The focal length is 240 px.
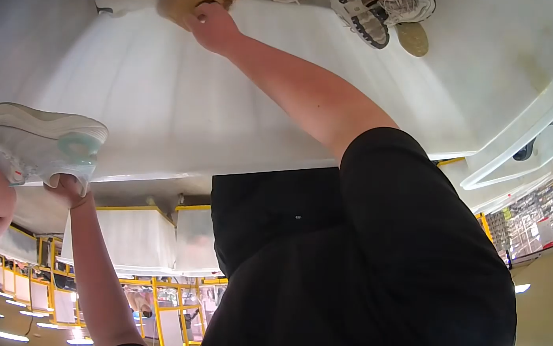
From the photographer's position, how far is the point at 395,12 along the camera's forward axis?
570mm

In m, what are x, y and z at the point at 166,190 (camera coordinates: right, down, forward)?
(-1.188, 0.202, 2.411)

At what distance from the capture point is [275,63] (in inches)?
12.88

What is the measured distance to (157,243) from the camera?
6.991ft

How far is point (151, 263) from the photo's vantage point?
77.87 inches

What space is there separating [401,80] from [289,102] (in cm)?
43.7

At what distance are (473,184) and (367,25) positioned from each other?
0.85 metres

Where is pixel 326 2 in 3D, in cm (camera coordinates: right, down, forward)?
(16.7, -60.7, 69.7)

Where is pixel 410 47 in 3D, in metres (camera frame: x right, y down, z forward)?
(0.462, -0.435, 0.667)

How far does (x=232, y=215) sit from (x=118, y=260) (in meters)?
2.41

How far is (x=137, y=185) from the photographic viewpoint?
2343mm

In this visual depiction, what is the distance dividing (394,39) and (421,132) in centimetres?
41.2

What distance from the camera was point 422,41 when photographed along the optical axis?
0.63 meters

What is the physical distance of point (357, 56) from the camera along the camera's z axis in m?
0.59

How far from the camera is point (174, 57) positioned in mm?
452

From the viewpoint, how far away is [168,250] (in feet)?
8.12
